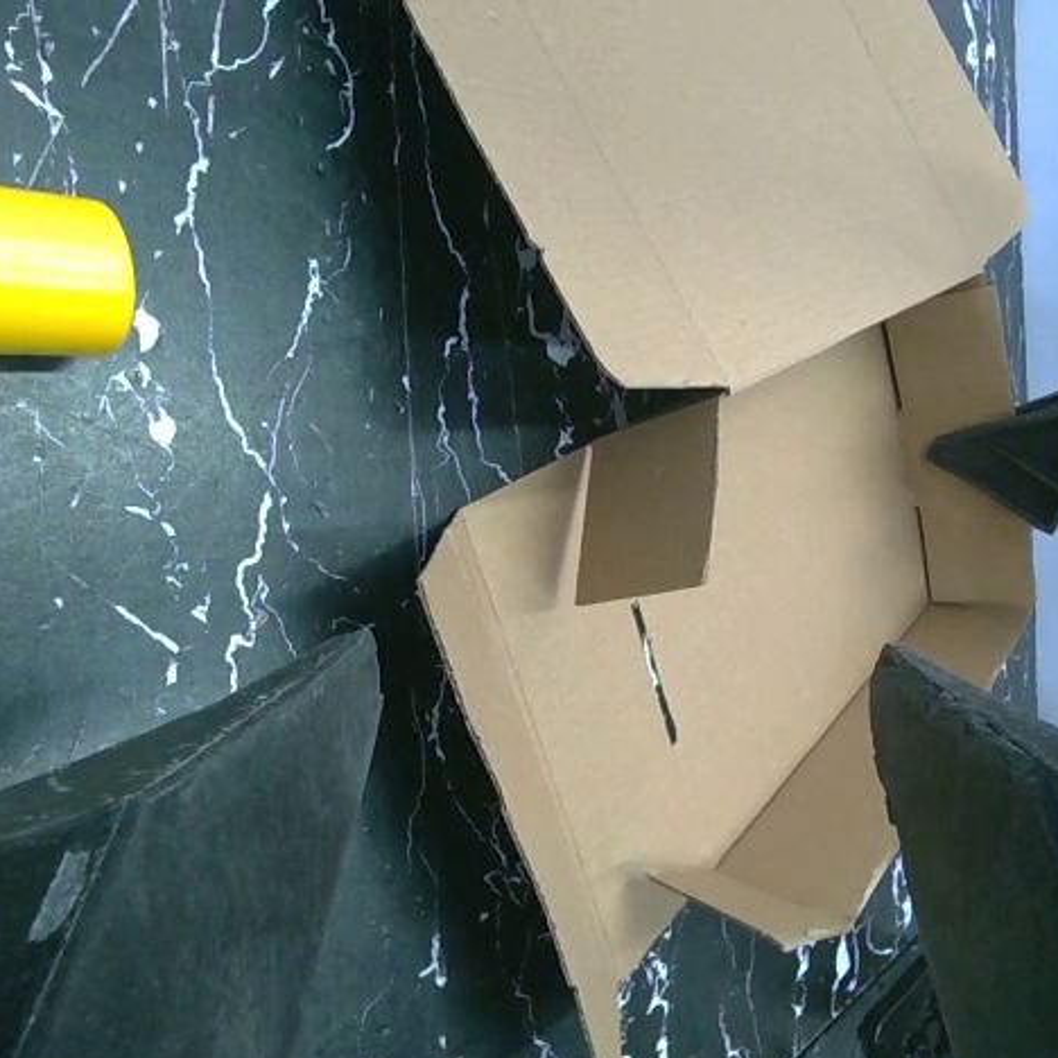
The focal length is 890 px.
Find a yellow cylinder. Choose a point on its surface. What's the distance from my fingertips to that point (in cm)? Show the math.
Where the fingertips would meet: pixel (619, 661), depth: about 14.9 cm
Yellow cylinder: pixel (25, 270), depth: about 15.5 cm
Forward = object depth - fingertip depth = 15.5 - 14.9 = 0.6 cm
Right of the fingertips: about -10.5 cm
Down from the fingertips: about -6.8 cm
Distance = sqrt(forward^2 + right^2 + down^2) = sqrt(0.6^2 + (-10.5)^2 + (-6.8)^2) = 12.5 cm
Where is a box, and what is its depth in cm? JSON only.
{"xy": [715, 767], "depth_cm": 35.5}
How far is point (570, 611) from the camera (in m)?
0.29
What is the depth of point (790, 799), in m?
0.38
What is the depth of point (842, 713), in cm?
43.7
